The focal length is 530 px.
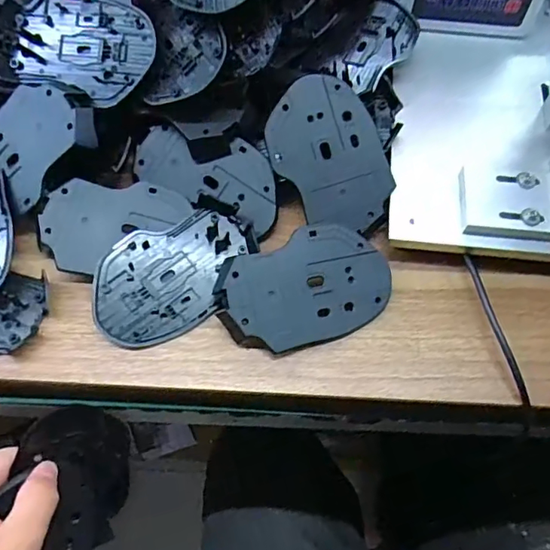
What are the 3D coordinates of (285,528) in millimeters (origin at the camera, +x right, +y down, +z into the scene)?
(10, 247, 513)

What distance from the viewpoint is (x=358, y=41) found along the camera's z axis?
41.2cm

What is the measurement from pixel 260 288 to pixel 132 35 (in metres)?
0.19

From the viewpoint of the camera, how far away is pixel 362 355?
13.38 inches

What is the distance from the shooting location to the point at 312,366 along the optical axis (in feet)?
1.11

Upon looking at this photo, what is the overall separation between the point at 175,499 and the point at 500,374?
0.84 meters

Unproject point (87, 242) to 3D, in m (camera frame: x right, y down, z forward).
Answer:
(-0.127, -0.022, 0.357)

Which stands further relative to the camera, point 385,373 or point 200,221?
point 200,221

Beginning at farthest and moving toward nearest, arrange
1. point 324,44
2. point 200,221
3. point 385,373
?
point 324,44
point 200,221
point 385,373

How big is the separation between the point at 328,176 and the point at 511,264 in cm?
13.8

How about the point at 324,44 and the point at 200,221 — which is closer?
the point at 200,221

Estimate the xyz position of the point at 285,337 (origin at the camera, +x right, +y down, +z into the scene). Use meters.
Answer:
(0.006, 0.040, 0.332)

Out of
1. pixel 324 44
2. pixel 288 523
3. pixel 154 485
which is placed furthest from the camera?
pixel 154 485

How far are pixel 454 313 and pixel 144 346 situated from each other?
0.21m

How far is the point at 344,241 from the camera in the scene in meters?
0.36

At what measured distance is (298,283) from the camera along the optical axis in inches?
13.49

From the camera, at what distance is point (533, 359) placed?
1.100 ft

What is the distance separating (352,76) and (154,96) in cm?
14.8

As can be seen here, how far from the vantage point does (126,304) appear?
34.6 centimetres

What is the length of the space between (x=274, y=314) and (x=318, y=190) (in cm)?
9.2

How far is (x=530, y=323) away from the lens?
0.35 meters

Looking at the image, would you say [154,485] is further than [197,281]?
Yes

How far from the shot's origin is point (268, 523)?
516 mm
